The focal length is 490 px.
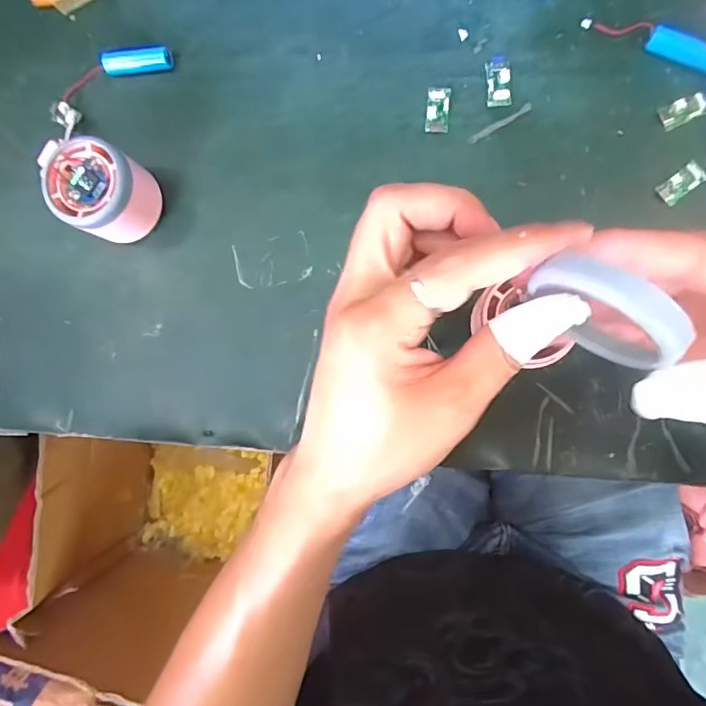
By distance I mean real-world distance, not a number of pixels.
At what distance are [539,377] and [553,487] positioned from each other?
0.161 metres

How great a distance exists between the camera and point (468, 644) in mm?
332

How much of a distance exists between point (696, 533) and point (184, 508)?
2.834 ft

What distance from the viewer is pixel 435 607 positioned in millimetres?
371

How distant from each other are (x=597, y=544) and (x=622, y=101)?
342 mm

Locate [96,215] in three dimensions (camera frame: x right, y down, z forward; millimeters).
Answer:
(-162, -87, 312)

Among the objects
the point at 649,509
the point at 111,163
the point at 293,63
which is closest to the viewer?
the point at 111,163

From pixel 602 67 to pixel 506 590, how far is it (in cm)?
36.9

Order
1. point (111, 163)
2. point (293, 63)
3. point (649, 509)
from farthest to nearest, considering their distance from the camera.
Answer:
point (649, 509)
point (293, 63)
point (111, 163)

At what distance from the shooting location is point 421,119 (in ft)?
1.110

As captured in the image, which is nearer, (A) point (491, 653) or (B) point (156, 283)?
(A) point (491, 653)

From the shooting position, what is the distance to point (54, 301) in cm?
36.6

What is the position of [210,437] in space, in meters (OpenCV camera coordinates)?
(-0.101, 0.060, 0.350)

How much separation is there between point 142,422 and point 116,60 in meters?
0.255

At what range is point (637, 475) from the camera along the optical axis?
317 millimetres

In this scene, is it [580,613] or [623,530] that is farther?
[623,530]

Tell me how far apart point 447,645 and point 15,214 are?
0.443 metres

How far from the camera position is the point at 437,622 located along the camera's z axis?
357mm

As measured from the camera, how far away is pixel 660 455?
0.315m

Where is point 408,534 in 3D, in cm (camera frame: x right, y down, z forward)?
(5.0, 16.5, 45.0)

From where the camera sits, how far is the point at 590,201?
1.064 ft

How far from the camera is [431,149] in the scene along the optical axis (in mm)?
339

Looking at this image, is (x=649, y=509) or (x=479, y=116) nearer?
(x=479, y=116)
